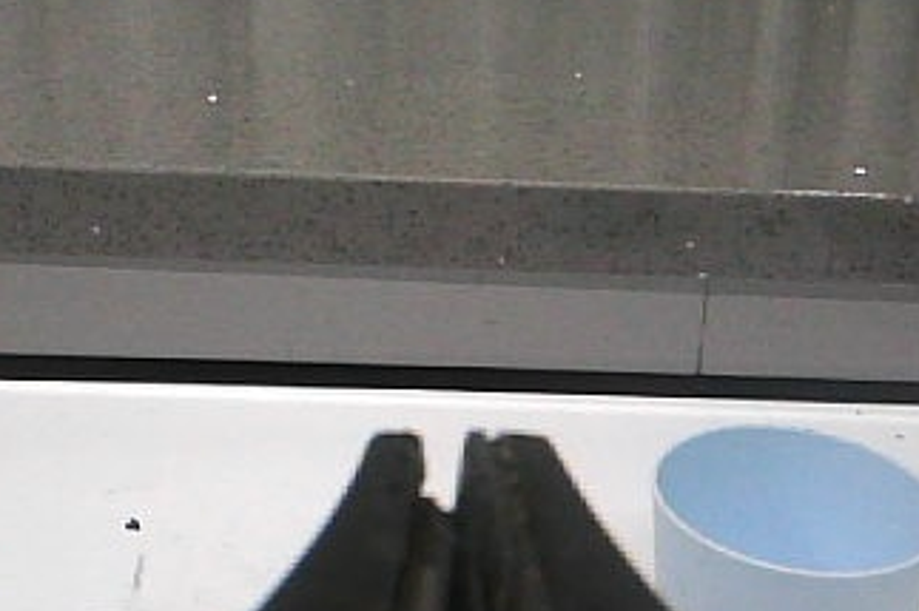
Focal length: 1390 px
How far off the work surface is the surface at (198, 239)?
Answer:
6.4 cm
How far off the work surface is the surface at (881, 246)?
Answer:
7.3 cm
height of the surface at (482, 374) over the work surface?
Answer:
0.0 cm
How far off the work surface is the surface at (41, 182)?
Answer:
8.6 cm
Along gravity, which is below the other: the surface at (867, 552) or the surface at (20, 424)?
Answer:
The surface at (20, 424)
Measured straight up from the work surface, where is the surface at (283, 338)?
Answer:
1.8 cm
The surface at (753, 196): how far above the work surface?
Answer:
9.2 cm
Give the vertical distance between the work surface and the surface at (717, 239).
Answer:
7.3 cm
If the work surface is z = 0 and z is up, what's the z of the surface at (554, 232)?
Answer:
7.3 cm
